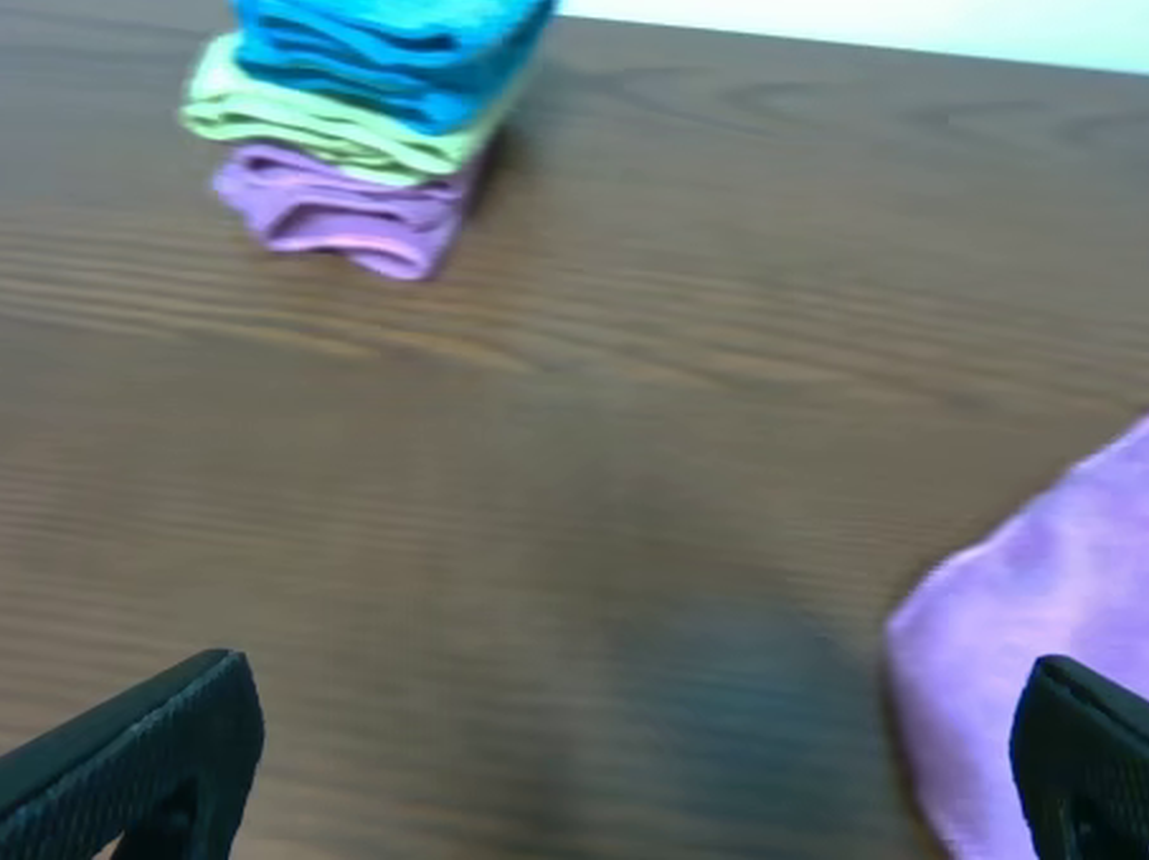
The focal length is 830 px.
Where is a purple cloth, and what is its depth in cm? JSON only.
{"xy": [310, 211], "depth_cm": 34.7}
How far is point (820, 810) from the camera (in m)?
0.214
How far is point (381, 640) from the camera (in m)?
0.237
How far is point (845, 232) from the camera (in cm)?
40.2
